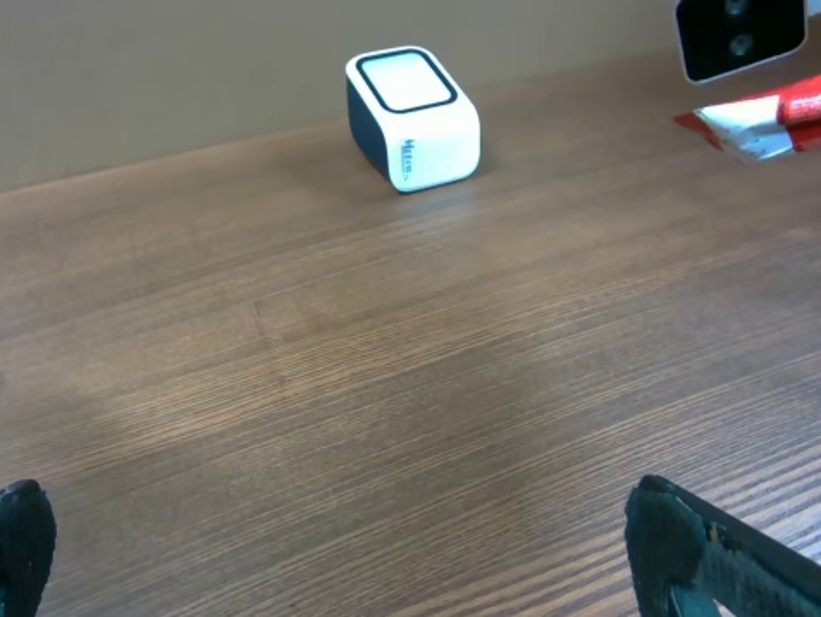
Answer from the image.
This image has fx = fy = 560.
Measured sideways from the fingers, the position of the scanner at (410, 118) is 6cm to the right.
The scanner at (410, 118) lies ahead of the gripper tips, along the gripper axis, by 42cm.
